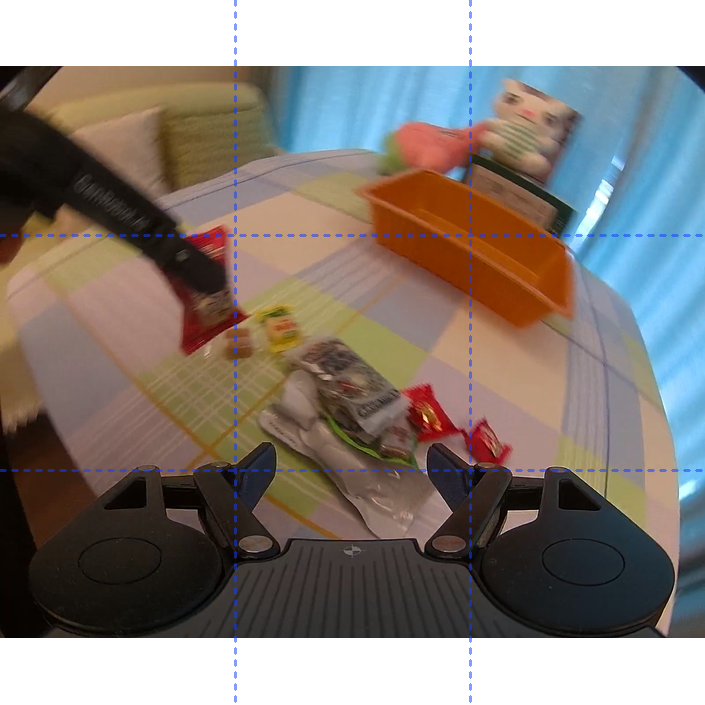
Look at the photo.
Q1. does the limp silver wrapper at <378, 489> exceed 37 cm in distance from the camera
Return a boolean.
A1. false

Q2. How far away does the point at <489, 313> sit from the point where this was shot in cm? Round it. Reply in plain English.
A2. The camera depth at the point at <489, 313> is 34 cm.

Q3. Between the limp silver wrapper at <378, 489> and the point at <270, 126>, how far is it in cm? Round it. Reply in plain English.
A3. The actual distance between the point at <270, 126> and the limp silver wrapper at <378, 489> is close to 157 cm.

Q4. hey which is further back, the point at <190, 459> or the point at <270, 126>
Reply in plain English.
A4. For the point at <190, 459> versus the point at <270, 126>, the deeper object is the point at <270, 126>.

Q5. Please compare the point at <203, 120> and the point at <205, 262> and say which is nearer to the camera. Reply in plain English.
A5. Comparing the point at <203, 120> with the point at <205, 262>, the nearer to the camera is the point at <205, 262>.

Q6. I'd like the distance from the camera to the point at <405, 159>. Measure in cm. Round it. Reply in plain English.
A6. The point at <405, 159> has a depth from the camera of 51 cm.

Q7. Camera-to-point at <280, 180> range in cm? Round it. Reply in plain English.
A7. From the lens, the point at <280, 180> is about 45 cm away.

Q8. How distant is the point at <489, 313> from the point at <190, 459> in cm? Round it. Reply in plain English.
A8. Taking depth into account, the point at <190, 459> and the point at <489, 313> are 32 cm apart.

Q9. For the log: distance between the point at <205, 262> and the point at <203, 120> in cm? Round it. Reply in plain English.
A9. Straight-line distance, the point at <205, 262> to the point at <203, 120>: 115 cm.

